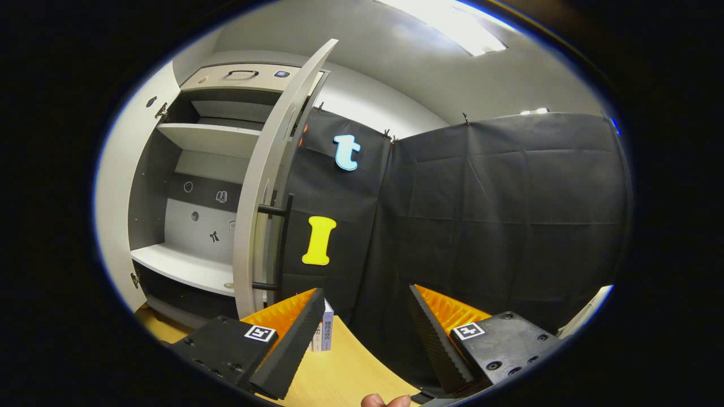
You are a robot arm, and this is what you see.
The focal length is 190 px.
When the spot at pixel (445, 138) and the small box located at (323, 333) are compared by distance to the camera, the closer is the small box located at (323, 333).
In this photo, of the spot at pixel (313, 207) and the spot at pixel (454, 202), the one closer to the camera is the spot at pixel (454, 202).
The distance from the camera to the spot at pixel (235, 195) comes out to 56.1 centimeters.
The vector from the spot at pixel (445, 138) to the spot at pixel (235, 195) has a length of 115.0 centimeters.
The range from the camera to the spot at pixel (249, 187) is 13.9 centimeters.
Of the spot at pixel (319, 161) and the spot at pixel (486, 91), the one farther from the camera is the spot at pixel (486, 91).
